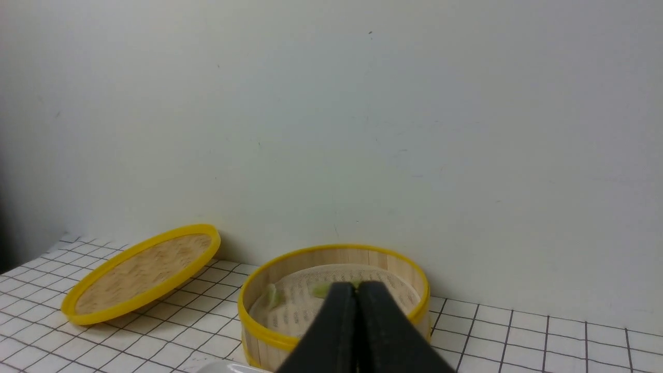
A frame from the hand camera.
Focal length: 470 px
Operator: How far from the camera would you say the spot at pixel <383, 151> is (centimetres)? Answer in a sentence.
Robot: In this image, the depth of the spot at pixel <383, 151> is roughly 69 centimeters.
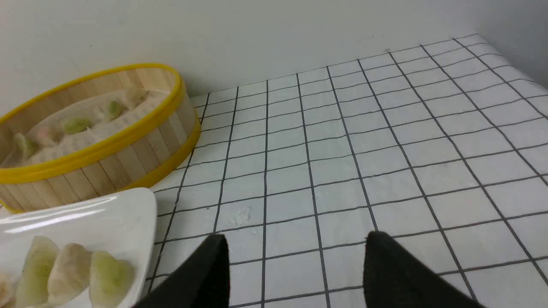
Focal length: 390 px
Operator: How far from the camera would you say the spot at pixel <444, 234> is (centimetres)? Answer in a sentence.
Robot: In this image, the depth of the spot at pixel <444, 234> is roughly 30 centimeters.
